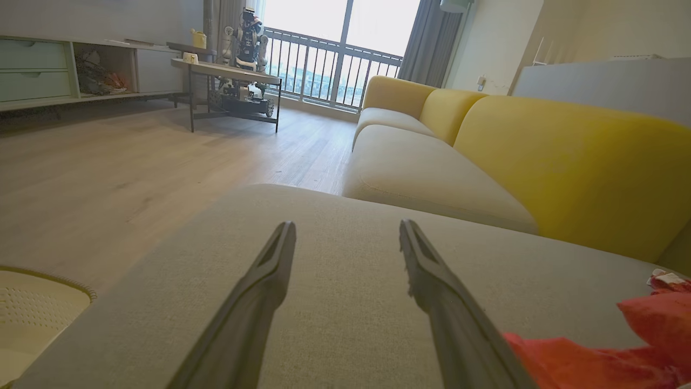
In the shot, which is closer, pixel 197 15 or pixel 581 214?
pixel 581 214

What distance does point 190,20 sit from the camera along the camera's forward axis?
101.89 inches

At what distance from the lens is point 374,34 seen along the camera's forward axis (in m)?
3.223

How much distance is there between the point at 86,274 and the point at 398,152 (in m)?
1.058

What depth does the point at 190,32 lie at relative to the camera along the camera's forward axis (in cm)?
261.8

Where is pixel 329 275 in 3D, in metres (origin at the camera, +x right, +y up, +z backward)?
(-0.018, -0.106, -0.308)

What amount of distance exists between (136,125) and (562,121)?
232.4cm

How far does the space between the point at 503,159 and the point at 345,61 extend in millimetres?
2829

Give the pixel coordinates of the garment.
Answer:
(593, 362)

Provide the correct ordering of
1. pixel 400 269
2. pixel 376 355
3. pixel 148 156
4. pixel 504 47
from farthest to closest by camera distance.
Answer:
pixel 504 47, pixel 148 156, pixel 400 269, pixel 376 355

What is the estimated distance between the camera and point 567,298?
340 mm

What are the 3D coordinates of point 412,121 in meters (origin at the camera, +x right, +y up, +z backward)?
(0.540, 0.509, -2.077)

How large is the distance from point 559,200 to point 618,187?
0.134m

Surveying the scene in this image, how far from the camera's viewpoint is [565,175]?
28.46 inches

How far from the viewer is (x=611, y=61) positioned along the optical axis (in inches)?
38.20

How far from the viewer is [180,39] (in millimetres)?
2521

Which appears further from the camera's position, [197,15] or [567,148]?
[197,15]

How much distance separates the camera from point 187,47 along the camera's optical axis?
2317mm
